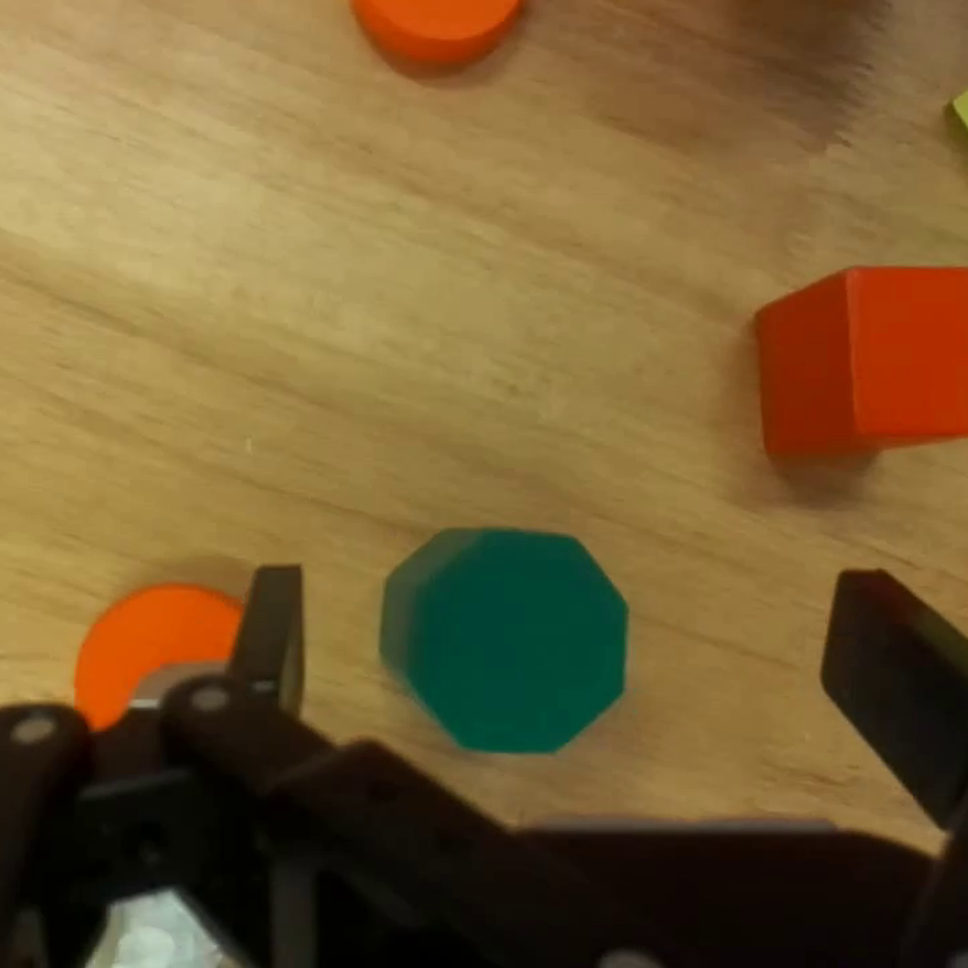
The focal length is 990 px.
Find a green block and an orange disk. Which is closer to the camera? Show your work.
Green block: at (503, 607), depth ≈ 16.2 cm
Orange disk: at (168, 627), depth ≈ 18.4 cm
Depths: 16.2 < 18.4
Answer: green block
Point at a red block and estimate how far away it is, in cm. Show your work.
Pixel: (874, 338)
Endpoints: (866, 268), (878, 448)
Size in the image = √((878 - 866)² + (448 - 268)²) = 180 px
True size ≈ 3.3 cm
Distance = focal length × true size / size in the image = 990 × 3.3 / 180 = 18.1 cm
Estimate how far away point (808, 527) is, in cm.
21.4
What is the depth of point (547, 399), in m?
0.208
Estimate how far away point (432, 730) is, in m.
0.200
